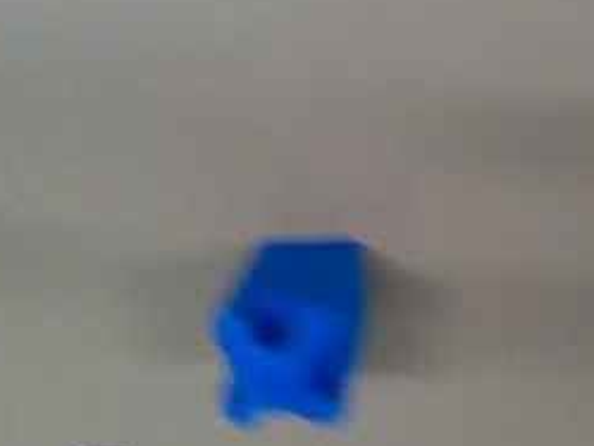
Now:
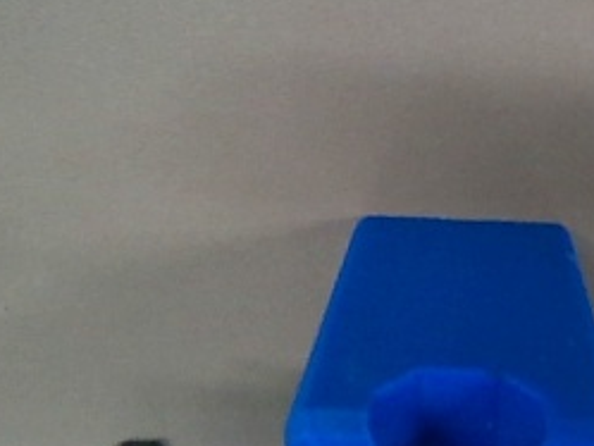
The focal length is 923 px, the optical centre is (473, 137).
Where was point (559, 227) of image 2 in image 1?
[357, 241]
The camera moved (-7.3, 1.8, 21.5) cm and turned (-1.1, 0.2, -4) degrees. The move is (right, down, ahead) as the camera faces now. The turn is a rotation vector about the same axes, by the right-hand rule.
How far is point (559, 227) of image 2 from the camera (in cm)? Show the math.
In image 1: (357, 241)
Lens distortion: small
Corrected for the turn = (357, 241) rotated by (1.1, -0.2, 4) degrees = (348, 215)
Disparity in x = 348 - 559 = -211 px
Pixels from centre = 348 - 473 = -125 px
Depth = (focal length × move right - pixels from centre × move ahead) / disparity = (923 × (-7.3) - (-125) × 21.5) / (-211) = (-6737.9 - (-2687.5)) / (-211) = -4050.4 / (-211) = 19.2 cm
